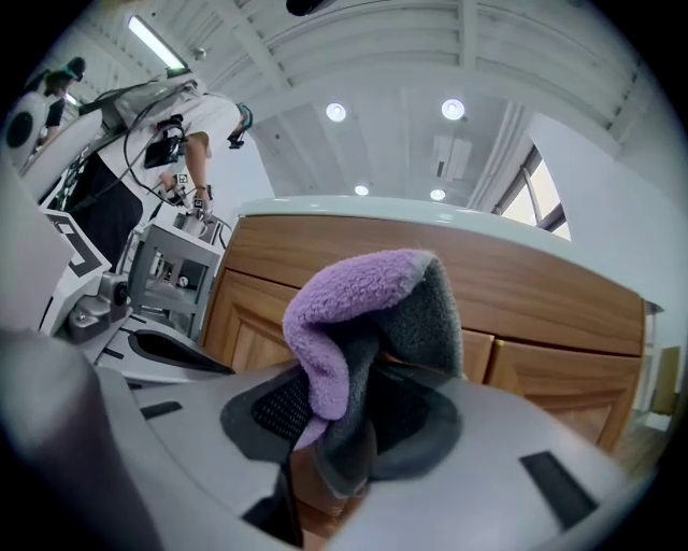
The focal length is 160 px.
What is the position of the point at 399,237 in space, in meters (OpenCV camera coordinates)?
(0.042, -0.032, 0.119)

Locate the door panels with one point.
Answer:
[539, 354]

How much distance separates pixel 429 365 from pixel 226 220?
12.676 ft

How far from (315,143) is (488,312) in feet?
19.164

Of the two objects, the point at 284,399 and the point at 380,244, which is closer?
the point at 284,399

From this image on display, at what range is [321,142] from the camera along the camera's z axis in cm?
399.8

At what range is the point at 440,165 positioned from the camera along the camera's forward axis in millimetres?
3499

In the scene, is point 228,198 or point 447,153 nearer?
point 228,198

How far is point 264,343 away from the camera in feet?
0.461

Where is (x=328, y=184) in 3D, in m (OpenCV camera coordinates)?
(-0.592, -3.476, 5.430)

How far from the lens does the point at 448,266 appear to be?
4.04 inches

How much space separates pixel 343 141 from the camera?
386.4 cm

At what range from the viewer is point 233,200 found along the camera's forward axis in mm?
2836

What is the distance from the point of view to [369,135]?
139.10 inches

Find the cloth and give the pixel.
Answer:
(354,311)

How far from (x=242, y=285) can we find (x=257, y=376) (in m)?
0.125

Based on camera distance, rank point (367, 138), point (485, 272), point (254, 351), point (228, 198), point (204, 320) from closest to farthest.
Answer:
point (485, 272)
point (254, 351)
point (204, 320)
point (228, 198)
point (367, 138)

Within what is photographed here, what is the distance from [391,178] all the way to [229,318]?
18.888 feet

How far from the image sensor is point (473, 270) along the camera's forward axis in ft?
0.316
